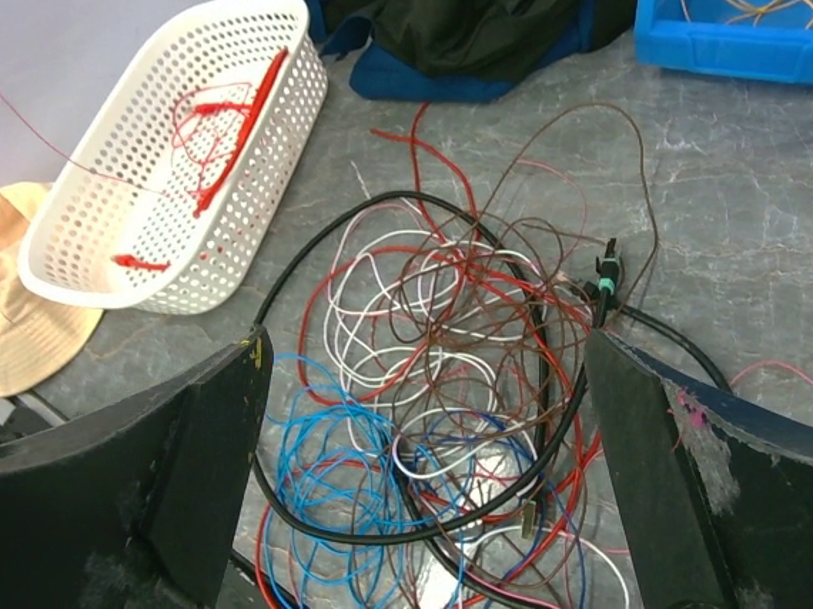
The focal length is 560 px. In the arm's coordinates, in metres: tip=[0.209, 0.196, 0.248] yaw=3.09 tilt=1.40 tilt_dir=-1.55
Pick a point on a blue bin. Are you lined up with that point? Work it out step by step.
Blue bin: pixel (775, 49)
Going straight down, the gripper lands at: (575, 480)
Offset right in the picture ≈ 0.174 m
Offset up in the picture ≈ 0.252 m
Picture right, in the arm's axes = (cos(yaw), sin(yaw)) = (cos(3.09), sin(3.09)) = (-0.999, 0.052)
Picture up, in the arm's axes = (-sin(yaw), cos(yaw)) = (-0.052, -0.999)
Move = offset right × picture right + offset up × picture up = 0.174 × (-0.999, 0.052) + 0.252 × (-0.052, -0.999) = (-0.187, -0.243) m
Target = tip + move = (0.209, 0.196) + (-0.187, -0.243) = (0.022, -0.047) m
Distance to move = √((-0.187)² + (-0.243)²) = 0.307 m
Lined up (within 0.02 m)? 0.307 ≥ 0.02, so no
